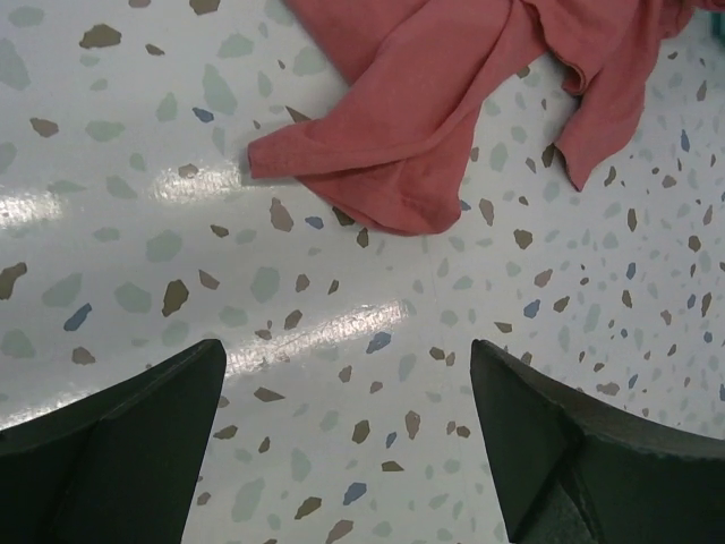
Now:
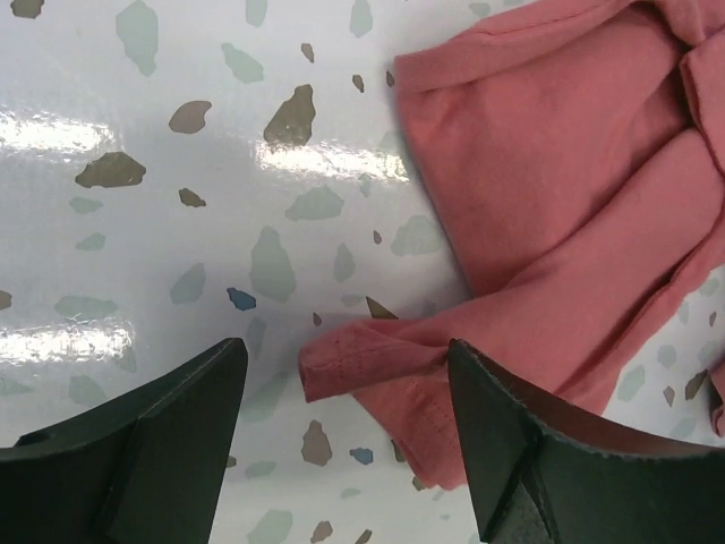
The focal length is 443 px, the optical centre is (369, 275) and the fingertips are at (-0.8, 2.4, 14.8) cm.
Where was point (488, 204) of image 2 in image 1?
[342, 18]
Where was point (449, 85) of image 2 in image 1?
out of view
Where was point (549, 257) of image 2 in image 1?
[387, 39]
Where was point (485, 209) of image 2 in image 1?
[341, 22]
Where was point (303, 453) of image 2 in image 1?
[272, 223]
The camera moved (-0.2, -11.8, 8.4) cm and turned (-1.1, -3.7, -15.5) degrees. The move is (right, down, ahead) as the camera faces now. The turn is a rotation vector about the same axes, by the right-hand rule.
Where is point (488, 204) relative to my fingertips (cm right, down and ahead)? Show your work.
In image 1: (342, 18)
Lens distortion: small
Corrected for the turn = (342, 18) rotated by (1.1, 3.7, 15.5) degrees = (442, 12)
Shift in y = 12 − 204 = -192 px
Pixels from centre = 12 − 275 = -263 px
Depth = (focal length × move down − pixels from centre × move ahead) / shift = (443 × (-11.8) − (-263) × 8.4) / (-192) = (-5227.4 − (-2209.2)) / (-192) = -3018.2 / (-192) = 15.7 cm
Right of the camera = (x − centre x) × depth / focal length = (488 − 369) × 15.7 / 443 = 4.2 cm
Down from the camera = (y − centre y) × depth / focal length = (204 − 275) × 15.7 / 443 = -2.5 cm
From the fingertips = (right, down, depth) − fingertips = (4.2, -2.5, 15.7) − (-0.8, 2.4, 14.8) = (5.0, -4.9, 0.9) cm
Is that point where the fingertips would close? no
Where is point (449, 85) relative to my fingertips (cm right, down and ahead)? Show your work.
In image 1: out of view, so can't triangulate
Depth by eye ≈ 14.7 cm
Right of the camera = (x − centre x) × depth / focal length = (449 − 369) × 14.7 / 443 = 2.7 cm
Down from the camera = (y − centre y) × depth / focal length = (85 − 275) × 14.7 / 443 = -6.3 cm
From the fingertips = (right, down, depth) − fingertips = (2.7, -6.3, 14.7) − (-0.8, 2.4, 14.8) = (3.5, -8.7, -0.1) cm
Is that point where the fingertips would close? no
